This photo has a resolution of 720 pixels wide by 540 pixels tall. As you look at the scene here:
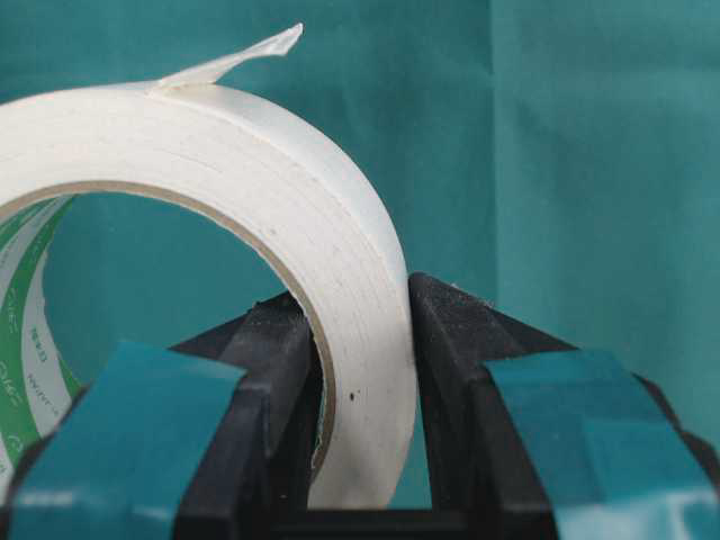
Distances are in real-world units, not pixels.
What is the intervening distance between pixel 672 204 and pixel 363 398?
0.877 ft

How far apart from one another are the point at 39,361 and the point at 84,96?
3.30 inches

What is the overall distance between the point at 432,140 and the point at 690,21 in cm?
13.3

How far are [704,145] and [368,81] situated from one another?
0.535 ft

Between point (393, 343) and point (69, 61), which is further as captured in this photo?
point (69, 61)

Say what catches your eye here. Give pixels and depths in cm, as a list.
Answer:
- duct tape (33, 338): 16.8 cm

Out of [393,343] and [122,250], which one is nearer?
[393,343]

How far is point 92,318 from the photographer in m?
0.346

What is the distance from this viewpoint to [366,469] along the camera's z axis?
136 mm

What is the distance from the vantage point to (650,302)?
1.137 ft

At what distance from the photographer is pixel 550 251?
0.344 meters

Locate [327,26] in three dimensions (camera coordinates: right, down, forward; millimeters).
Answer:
(-9, -111, 332)

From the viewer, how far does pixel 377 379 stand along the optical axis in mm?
128

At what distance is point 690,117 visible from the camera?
0.338 m

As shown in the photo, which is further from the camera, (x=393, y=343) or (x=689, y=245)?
(x=689, y=245)

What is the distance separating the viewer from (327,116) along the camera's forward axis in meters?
0.336

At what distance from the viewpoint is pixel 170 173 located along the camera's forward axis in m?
0.114

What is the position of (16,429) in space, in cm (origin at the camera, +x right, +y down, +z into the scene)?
(-7.5, 3.7, 16.1)
